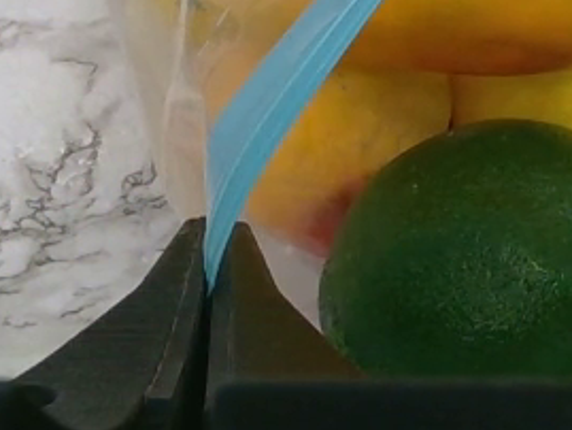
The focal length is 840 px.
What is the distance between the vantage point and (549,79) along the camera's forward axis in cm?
21.0

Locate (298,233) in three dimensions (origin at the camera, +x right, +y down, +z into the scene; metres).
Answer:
(0.003, 0.005, 0.229)

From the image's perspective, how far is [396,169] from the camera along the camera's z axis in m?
0.19

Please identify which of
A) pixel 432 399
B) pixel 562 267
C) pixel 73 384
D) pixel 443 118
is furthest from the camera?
pixel 443 118

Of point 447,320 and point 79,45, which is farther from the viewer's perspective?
point 79,45

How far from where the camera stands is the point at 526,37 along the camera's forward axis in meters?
0.17

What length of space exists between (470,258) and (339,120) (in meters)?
0.06

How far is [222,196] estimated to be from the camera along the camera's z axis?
11.2 cm

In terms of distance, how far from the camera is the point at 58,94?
1.054 feet

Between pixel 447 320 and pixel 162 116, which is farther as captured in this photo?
pixel 162 116

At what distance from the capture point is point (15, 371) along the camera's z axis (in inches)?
12.70

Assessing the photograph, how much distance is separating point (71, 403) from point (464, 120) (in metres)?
0.18

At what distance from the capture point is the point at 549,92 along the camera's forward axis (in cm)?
21.0

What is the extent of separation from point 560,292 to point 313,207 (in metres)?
0.07

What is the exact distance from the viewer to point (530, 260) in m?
0.17

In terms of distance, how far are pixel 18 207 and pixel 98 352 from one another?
24.8cm

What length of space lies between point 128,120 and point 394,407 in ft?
0.99

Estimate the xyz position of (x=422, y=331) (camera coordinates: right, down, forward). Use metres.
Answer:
(0.027, 0.023, 0.169)

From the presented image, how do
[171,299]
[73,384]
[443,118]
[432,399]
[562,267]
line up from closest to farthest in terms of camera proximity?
[432,399], [73,384], [171,299], [562,267], [443,118]

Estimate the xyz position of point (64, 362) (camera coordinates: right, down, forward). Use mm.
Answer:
(-22, 15, 85)

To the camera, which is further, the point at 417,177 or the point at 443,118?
the point at 443,118

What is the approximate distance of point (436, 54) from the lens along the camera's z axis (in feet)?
0.58

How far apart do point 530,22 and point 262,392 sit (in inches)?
5.69
